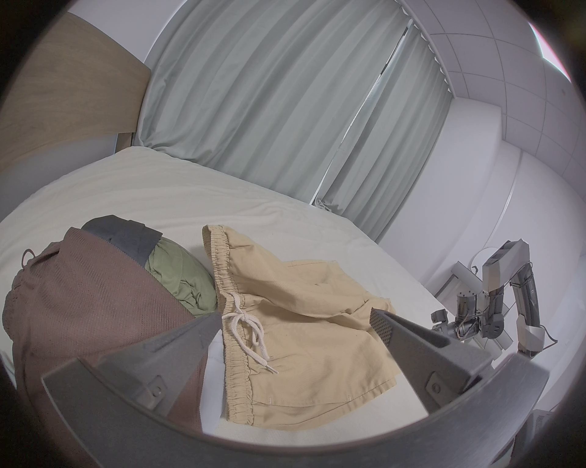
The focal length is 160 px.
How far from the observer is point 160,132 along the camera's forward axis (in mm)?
676

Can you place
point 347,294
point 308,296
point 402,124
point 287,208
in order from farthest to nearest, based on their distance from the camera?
point 402,124 > point 287,208 > point 347,294 > point 308,296

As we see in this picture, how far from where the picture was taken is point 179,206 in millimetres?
393

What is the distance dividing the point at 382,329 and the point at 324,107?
1.35 m

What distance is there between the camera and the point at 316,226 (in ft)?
2.86

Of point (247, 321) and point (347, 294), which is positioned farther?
point (347, 294)

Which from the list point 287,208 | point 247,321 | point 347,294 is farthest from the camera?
point 287,208

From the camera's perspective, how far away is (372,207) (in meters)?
1.70

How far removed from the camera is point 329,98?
0.94 m

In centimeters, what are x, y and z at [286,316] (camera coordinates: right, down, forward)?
(-1.1, 13.8, 24.7)

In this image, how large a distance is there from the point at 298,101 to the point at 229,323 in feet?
4.12

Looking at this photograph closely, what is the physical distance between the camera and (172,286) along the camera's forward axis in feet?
0.59

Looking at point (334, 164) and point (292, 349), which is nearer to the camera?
point (292, 349)

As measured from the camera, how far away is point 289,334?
0.23 m

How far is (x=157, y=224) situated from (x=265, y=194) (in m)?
0.72

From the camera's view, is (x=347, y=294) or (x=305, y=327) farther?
(x=347, y=294)

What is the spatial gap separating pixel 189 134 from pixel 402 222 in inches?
98.09

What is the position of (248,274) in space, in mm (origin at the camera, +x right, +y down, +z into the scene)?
(-62, 56, 213)

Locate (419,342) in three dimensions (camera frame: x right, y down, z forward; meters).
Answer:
(0.053, 0.046, 0.047)

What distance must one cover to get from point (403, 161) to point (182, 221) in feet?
6.93

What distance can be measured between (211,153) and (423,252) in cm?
251.4

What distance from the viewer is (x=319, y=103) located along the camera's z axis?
94.0cm

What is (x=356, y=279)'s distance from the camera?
0.53m
